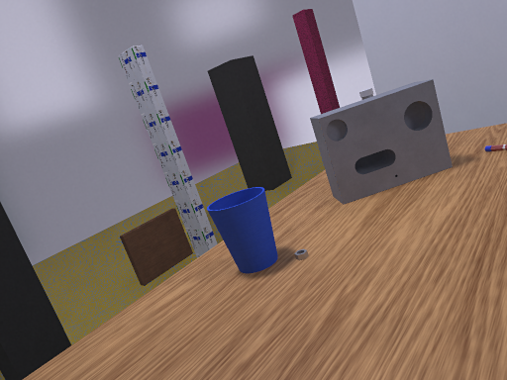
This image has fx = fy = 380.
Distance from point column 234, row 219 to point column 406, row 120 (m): 0.390
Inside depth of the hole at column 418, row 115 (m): 0.025
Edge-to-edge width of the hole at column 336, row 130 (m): 0.037
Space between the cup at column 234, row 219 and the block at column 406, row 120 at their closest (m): 0.171
